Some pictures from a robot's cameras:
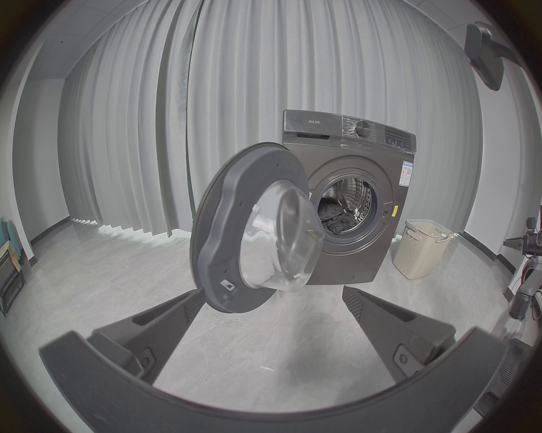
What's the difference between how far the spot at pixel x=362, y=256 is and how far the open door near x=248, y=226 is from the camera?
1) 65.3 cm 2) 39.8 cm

2

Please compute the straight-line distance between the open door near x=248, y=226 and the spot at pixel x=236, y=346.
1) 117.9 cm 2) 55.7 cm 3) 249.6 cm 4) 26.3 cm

2

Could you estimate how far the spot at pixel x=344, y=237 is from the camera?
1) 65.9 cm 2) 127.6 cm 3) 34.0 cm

1

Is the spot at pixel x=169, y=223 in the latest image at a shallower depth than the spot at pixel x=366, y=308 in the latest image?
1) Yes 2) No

2

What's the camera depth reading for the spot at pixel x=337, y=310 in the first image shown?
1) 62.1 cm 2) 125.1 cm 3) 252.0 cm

1

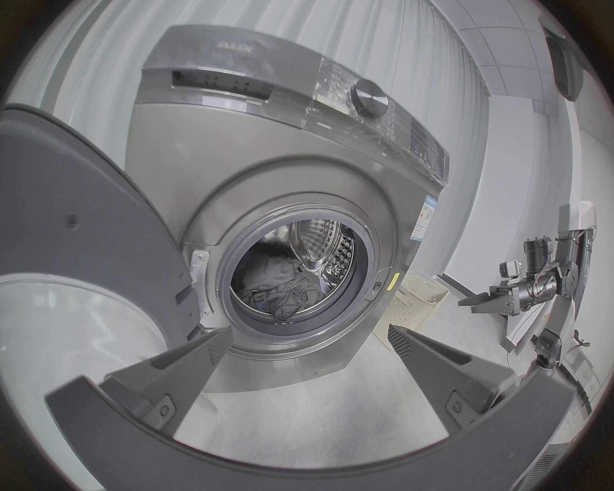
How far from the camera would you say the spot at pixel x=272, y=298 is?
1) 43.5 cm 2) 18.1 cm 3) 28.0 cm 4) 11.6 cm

1

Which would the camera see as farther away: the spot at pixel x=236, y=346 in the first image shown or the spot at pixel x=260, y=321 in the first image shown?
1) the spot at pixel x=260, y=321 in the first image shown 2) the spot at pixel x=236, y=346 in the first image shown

1

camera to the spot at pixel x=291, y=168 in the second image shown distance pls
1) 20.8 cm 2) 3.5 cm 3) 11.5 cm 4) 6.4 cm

1

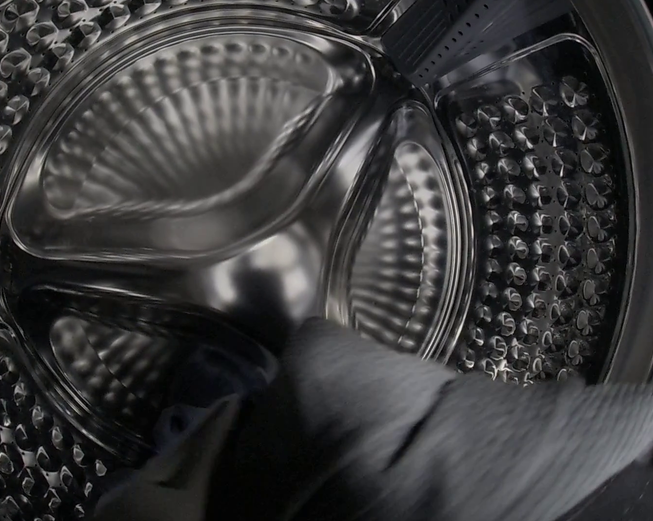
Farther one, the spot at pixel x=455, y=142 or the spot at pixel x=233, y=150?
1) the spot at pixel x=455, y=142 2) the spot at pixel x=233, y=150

1

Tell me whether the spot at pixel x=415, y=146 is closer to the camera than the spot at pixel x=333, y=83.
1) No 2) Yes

1

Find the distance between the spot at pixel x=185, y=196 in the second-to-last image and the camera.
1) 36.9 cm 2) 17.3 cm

2

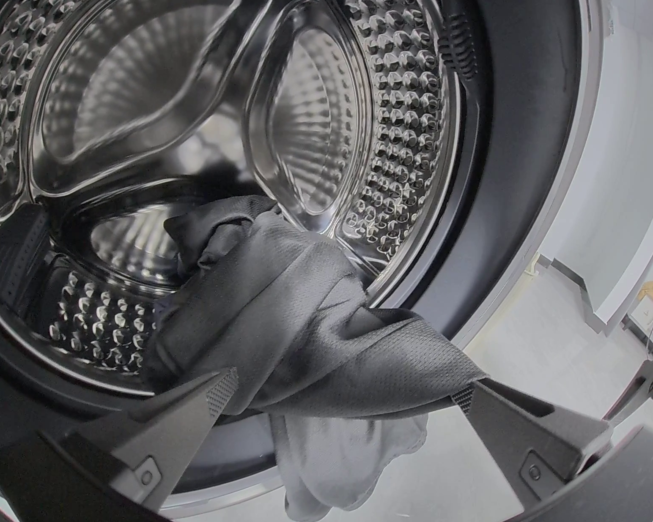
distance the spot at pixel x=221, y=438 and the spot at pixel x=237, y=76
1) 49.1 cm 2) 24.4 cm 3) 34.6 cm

3

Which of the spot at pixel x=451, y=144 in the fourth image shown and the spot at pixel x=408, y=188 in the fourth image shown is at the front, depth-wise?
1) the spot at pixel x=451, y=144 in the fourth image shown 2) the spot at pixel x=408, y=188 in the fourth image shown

1

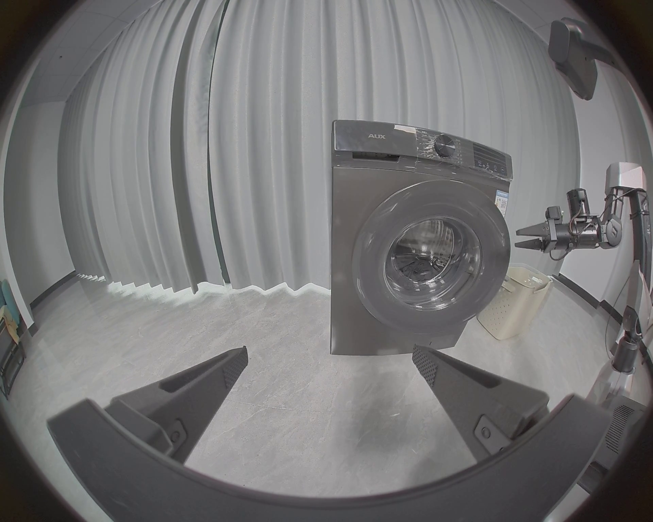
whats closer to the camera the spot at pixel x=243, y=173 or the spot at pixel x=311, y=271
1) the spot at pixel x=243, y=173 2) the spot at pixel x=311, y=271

1

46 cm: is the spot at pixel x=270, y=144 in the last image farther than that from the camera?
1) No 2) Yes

2

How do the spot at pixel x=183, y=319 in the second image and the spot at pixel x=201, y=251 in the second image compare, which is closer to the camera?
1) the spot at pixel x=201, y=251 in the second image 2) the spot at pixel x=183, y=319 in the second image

2

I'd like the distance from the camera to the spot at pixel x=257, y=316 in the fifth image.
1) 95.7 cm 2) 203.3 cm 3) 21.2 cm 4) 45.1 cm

1

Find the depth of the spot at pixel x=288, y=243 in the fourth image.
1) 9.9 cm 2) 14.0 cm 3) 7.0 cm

2

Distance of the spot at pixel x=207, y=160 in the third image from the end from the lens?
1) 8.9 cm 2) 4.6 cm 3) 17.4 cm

3

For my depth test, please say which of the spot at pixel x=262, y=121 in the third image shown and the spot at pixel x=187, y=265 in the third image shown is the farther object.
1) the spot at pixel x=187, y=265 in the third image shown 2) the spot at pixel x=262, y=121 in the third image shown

2

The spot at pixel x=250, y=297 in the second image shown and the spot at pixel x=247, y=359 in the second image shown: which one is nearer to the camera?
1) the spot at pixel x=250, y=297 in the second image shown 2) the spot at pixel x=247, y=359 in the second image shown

2

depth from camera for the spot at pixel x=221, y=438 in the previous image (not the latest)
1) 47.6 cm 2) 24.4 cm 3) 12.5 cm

3

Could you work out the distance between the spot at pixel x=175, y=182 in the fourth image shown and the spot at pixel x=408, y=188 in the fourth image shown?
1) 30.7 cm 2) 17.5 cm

1

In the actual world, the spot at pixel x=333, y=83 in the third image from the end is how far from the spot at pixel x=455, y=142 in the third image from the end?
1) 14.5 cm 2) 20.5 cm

1

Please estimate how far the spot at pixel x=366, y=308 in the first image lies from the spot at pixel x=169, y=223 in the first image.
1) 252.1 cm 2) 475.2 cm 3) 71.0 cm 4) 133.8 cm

4

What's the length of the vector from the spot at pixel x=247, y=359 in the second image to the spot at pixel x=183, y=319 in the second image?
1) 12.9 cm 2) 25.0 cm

2

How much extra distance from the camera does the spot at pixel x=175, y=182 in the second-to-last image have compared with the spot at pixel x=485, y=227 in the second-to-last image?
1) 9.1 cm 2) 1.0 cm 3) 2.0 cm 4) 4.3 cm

1

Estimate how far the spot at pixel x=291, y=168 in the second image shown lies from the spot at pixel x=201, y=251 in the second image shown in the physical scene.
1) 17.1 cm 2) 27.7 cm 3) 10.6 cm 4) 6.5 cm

1

